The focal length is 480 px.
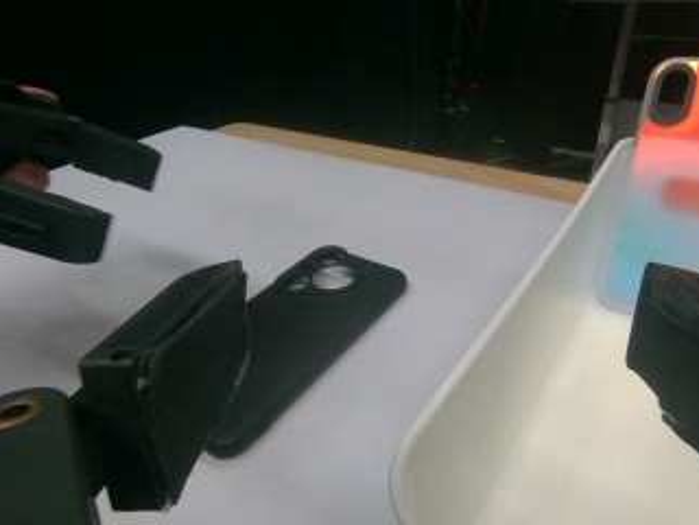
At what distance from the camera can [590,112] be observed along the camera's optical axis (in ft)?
6.12

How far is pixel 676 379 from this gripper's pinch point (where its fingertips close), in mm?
53

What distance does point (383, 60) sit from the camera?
1480mm

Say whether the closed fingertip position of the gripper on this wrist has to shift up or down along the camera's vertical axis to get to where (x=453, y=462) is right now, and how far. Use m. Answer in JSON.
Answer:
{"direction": "down", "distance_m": 0.054}

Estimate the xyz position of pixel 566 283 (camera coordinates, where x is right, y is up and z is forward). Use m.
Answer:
(0.102, -0.010, 0.215)

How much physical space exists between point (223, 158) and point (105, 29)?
2.790 ft

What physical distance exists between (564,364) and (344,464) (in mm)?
128

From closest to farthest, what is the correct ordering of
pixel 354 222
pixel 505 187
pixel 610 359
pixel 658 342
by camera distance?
pixel 658 342 < pixel 610 359 < pixel 354 222 < pixel 505 187

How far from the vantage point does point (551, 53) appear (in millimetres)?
1516

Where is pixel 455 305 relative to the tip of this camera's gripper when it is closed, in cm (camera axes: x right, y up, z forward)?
(5.0, -2.1, 19.1)

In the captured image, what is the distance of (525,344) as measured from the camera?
17.5 cm

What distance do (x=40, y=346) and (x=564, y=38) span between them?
1.61 meters

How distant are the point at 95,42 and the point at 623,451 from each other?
132.9cm

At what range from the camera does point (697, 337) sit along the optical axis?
0.237 ft

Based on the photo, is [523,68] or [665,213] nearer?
[665,213]

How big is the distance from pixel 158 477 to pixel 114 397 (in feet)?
0.04

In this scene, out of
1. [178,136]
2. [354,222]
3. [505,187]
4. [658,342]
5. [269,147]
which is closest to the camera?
[658,342]

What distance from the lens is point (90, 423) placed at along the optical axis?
6.5 cm

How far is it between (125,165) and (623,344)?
291 mm

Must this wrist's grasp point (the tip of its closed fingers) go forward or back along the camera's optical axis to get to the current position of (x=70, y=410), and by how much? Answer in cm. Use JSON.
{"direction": "back", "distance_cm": 4.8}

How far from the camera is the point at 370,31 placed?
4.724 ft

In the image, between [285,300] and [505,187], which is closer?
[285,300]

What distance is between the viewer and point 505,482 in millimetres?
196

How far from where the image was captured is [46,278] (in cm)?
37.3

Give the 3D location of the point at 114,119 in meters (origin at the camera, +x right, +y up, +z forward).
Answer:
(-0.584, 0.359, 1.236)

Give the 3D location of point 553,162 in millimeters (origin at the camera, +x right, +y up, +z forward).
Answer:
(847, 413, 1898)

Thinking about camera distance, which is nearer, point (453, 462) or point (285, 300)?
point (453, 462)
